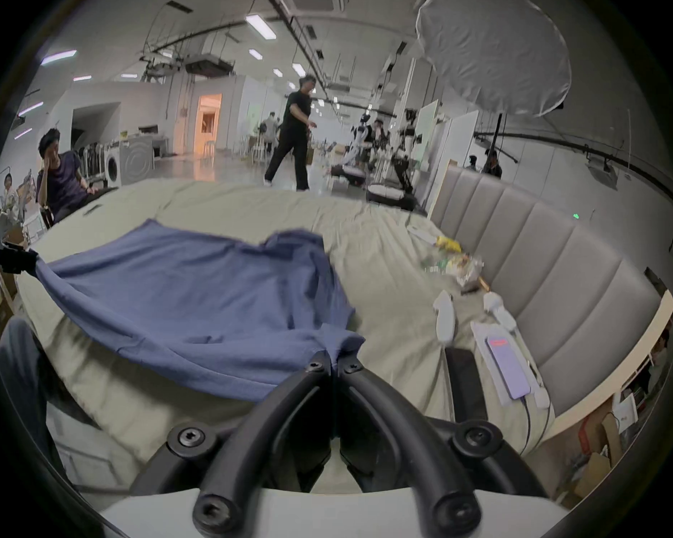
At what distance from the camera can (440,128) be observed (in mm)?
2855

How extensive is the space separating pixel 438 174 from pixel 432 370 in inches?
134.64

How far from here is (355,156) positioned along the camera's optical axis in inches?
144.45

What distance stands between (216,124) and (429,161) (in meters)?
6.83

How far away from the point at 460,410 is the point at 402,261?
0.43 metres

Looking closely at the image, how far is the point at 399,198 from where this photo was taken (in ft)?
8.23

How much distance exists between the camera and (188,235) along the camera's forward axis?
1.518 ft

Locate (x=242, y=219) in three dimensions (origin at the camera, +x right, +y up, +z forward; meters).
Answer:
(-0.312, 0.164, 0.623)

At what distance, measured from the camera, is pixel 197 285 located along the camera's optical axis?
346 millimetres

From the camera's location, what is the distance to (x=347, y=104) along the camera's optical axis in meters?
5.45

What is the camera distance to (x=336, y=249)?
57.2 centimetres

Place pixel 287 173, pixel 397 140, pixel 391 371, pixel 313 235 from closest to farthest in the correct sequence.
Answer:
pixel 391 371 < pixel 313 235 < pixel 397 140 < pixel 287 173

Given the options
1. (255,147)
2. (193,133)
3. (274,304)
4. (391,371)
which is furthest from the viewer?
(193,133)

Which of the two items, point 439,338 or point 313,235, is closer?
point 439,338

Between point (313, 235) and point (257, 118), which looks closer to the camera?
point (313, 235)

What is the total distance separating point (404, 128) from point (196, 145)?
276.62 inches

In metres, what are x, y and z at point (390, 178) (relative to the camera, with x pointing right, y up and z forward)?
(1.345, 2.225, 4.604)

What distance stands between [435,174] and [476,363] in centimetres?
350.9

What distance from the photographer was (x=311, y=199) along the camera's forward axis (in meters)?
0.94

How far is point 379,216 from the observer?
90.7 centimetres

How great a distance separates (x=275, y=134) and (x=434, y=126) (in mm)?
4608

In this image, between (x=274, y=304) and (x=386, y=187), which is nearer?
(x=274, y=304)

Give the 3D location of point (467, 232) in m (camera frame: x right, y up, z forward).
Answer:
(0.535, 0.150, 0.718)
